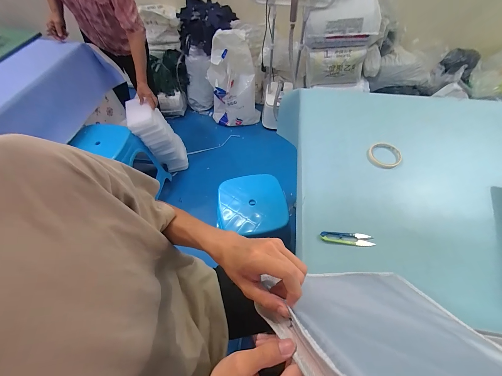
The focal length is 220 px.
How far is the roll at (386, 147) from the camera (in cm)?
63.7
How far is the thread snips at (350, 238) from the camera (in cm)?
49.9
